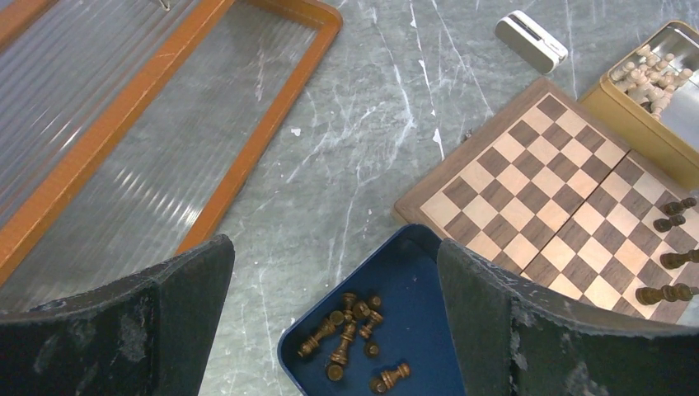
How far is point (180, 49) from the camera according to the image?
0.28m

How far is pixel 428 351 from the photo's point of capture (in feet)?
1.17

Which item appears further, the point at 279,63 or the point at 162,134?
the point at 279,63

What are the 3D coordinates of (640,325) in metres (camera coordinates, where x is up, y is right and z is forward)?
(-0.021, 0.050, 0.060)

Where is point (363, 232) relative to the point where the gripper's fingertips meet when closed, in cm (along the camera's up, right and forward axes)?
(-1.8, 2.2, 25.1)

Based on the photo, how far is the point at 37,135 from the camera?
10.83 inches

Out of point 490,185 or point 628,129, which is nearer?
point 490,185

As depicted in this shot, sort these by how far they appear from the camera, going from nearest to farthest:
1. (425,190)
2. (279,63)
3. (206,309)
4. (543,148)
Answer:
(206,309) < (425,190) < (543,148) < (279,63)

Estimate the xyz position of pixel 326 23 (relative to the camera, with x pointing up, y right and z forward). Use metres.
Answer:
(0.239, -0.030, 0.479)

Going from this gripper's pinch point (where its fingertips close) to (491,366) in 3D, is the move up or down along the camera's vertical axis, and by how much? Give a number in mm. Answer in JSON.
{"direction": "down", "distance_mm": 26}

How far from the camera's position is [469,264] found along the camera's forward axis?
110 millimetres

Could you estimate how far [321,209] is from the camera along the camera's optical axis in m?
0.41

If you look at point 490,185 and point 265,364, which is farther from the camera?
point 490,185

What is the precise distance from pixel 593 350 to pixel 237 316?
35.2 centimetres

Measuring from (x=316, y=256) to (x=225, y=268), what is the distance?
0.25 metres

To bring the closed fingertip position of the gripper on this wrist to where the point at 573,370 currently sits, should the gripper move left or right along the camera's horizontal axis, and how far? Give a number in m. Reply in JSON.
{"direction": "right", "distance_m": 0.044}

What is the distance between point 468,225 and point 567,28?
39.5 cm

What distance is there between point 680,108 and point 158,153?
0.71 m

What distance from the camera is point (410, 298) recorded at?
376mm

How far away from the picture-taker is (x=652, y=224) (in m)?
0.40

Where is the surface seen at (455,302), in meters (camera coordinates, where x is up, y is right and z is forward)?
(-0.035, 0.037, 0.122)

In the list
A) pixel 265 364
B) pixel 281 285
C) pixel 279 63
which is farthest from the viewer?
pixel 279 63

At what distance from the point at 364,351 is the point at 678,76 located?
22.40 inches

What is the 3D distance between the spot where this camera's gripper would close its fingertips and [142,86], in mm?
213

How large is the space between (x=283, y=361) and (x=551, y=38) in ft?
1.77

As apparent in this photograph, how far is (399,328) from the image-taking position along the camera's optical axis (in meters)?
0.36

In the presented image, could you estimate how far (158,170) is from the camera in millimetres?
406
